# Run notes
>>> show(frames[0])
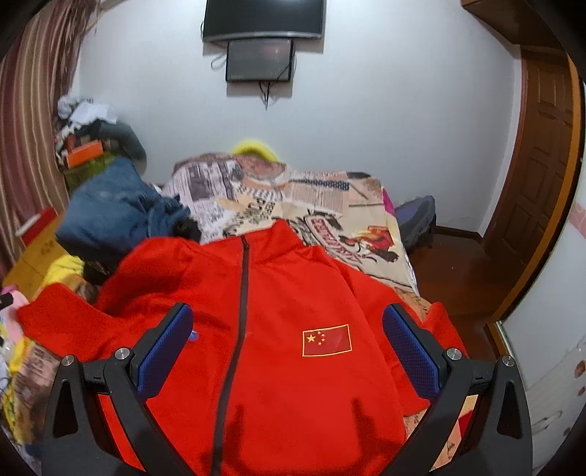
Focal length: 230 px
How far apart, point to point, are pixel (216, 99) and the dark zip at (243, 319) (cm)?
About 143 centimetres

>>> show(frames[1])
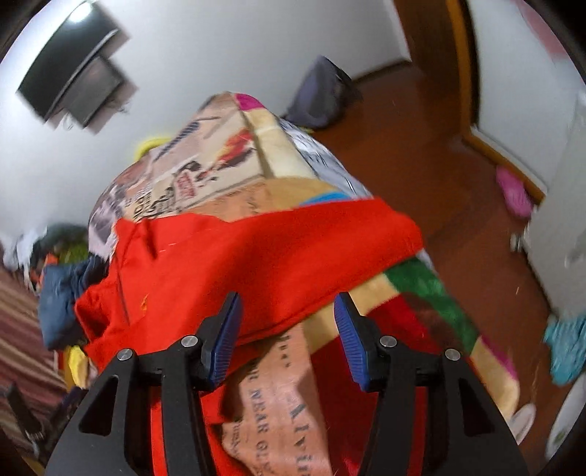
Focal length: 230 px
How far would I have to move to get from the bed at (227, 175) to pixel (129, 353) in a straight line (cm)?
About 37 centimetres

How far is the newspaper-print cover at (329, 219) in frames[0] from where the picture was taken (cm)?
About 62 centimetres

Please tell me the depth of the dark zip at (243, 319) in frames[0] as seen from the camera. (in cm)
About 29 centimetres

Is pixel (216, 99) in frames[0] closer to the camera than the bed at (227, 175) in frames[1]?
No

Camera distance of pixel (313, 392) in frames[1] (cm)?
About 13 centimetres

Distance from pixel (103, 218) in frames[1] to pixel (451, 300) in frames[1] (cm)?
About 89 centimetres

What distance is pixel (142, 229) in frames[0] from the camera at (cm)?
About 33 centimetres

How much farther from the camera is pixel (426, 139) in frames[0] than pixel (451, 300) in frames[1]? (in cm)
108 centimetres

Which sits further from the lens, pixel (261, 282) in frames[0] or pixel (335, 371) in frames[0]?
Pixel (261, 282) in frames[0]

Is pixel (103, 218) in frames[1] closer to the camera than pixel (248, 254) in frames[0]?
No

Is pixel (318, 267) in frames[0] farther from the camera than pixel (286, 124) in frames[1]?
No

